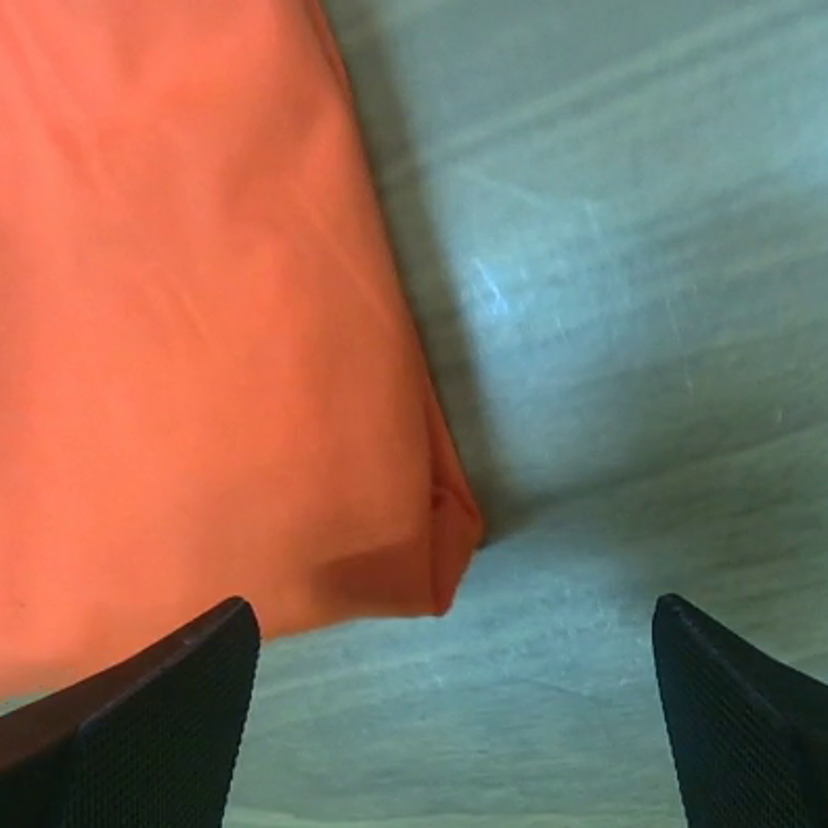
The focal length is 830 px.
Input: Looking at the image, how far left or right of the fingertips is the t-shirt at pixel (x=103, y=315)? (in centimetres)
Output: 7.7 cm left
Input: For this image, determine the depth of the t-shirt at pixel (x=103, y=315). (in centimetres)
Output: 18.0 cm
